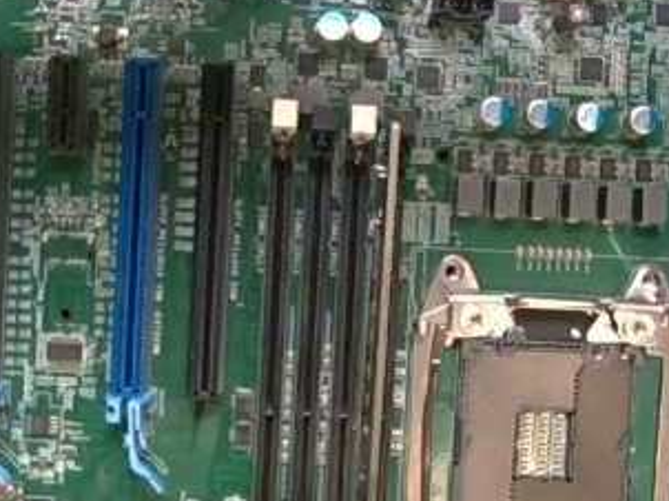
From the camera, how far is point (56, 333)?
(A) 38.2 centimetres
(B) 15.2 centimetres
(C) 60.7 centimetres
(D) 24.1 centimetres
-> (D)
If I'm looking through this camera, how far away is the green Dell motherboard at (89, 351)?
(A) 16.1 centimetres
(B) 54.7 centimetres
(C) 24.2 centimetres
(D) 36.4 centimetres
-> (C)
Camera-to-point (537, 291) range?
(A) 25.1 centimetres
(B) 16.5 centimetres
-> (A)
